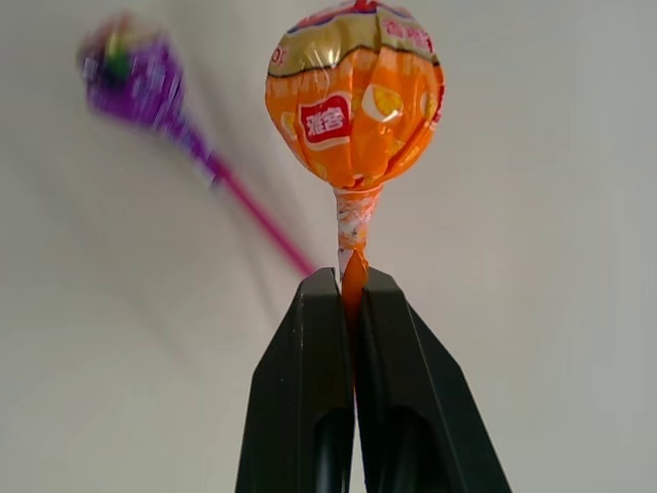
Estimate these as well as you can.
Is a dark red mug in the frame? no
Let me check the distance from the point at column 410, row 351 to the point at column 255, row 392. Answer in cm. around 2.6cm
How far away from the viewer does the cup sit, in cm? not in frame
I want to know how far the point at column 375, row 120 is from the camera. Answer in cm. around 8.0cm
